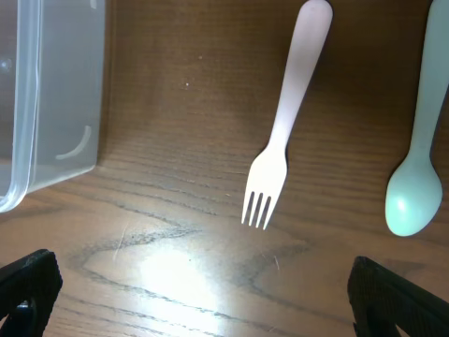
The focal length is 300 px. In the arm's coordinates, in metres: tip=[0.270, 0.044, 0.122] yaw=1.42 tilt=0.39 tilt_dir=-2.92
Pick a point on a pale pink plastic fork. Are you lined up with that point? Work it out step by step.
Pale pink plastic fork: at (267, 174)
Spot straight below the gripper: (226, 202)
Error right in the image ≈ 0.029 m
Error up in the image ≈ 0.022 m
Image right, in the arm's axes = (cos(yaw), sin(yaw)) = (cos(1.42), sin(1.42)) = (0.150, 0.989)
Image up, in the arm's axes = (-sin(yaw), cos(yaw)) = (-0.989, 0.150)
Move = error right × image right + error up × image up = 0.029 × (0.150, 0.989) + 0.022 × (-0.989, 0.150) = (-0.017, 0.032) m
Target = tip + move = (0.270, 0.044) + (-0.017, 0.032) = (0.253, 0.076) m
Distance to move = √((-0.017)² + 0.032²) = 0.036 m
Lined up (within 0.02 m)? 0.036 ≥ 0.02, so no
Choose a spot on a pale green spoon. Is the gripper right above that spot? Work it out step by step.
Pale green spoon: at (414, 191)
Spot straight below the gripper: (226, 202)
Error right in the image ≈ 0.124 m
Error up in the image ≈ 0.013 m
Image right, in the arm's axes = (cos(yaw), sin(yaw)) = (cos(1.42), sin(1.42)) = (0.150, 0.989)
Image up, in the arm's axes = (-sin(yaw), cos(yaw)) = (-0.989, 0.150)
Move = error right × image right + error up × image up = 0.124 × (0.150, 0.989) + 0.013 × (-0.989, 0.150) = (0.006, 0.125) m
Target = tip + move = (0.270, 0.044) + (0.006, 0.125) = (0.276, 0.169) m
Distance to move = √(0.006² + 0.125²) = 0.125 m
Lined up (within 0.02 m)? 0.125 ≥ 0.02, so no
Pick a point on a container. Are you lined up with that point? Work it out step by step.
Container: at (3, 56)
Spot straight below the gripper: (226, 202)
Error right in the image ≈ -0.180 m
Error up in the image ≈ 0.112 m
Image right, in the arm's axes = (cos(yaw), sin(yaw)) = (cos(1.42), sin(1.42)) = (0.150, 0.989)
Image up, in the arm's axes = (-sin(yaw), cos(yaw)) = (-0.989, 0.150)
Move = error right × image right + error up × image up = -0.180 × (0.150, 0.989) + 0.112 × (-0.989, 0.150) = (-0.138, -0.161) m
Target = tip + move = (0.270, 0.044) + (-0.138, -0.161) = (0.132, -0.117) m
Distance to move = √((-0.138)² + (-0.161)²) = 0.212 m
Lined up (within 0.02 m)? 0.212 ≥ 0.02, so no
